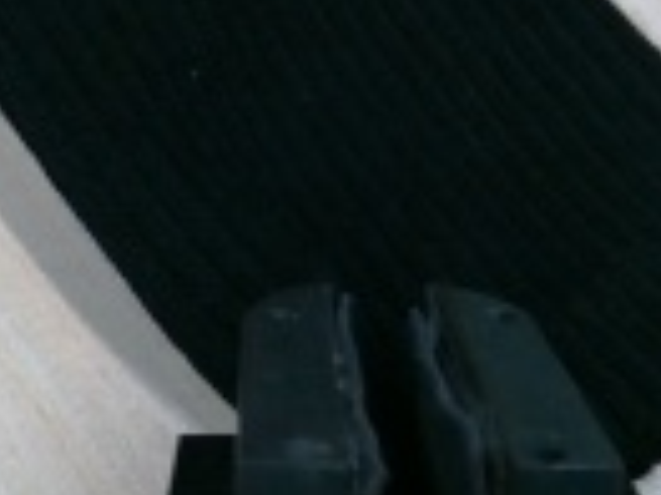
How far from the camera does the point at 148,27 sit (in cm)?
11.9

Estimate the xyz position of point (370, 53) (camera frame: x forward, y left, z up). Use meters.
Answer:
(0.120, -0.004, 0.021)

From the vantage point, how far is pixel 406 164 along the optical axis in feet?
0.36

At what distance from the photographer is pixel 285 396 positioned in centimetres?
8.0

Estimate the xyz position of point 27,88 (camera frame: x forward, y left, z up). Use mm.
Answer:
(128, 36, 19)

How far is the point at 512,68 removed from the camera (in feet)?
0.40

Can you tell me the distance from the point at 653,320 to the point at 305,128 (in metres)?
0.04

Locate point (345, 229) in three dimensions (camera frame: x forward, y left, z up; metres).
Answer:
(0.105, -0.001, 0.002)

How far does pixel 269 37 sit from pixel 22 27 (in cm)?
3.1

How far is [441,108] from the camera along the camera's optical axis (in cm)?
11.5

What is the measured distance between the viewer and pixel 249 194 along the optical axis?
10.7 centimetres

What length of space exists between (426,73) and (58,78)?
0.04 meters

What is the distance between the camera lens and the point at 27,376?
0.11 metres

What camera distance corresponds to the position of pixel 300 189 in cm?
10.7

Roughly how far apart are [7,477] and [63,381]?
0.01 m

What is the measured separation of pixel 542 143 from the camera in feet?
0.37

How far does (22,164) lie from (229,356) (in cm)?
4.1
